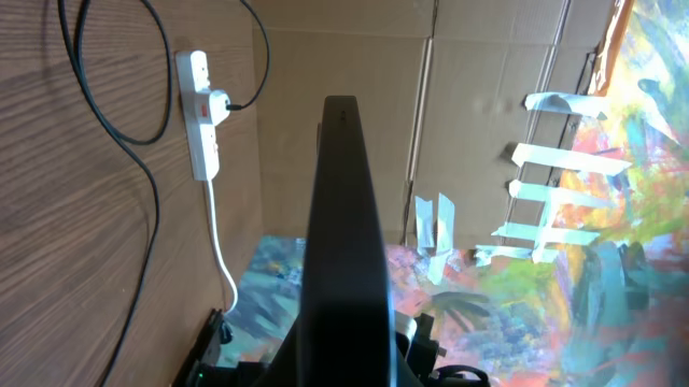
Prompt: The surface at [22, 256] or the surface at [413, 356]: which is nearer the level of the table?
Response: The surface at [22, 256].

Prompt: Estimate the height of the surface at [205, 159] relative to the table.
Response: 0.024 m.

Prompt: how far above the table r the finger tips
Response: 0.268 m.

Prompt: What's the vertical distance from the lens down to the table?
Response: 0.269 m.

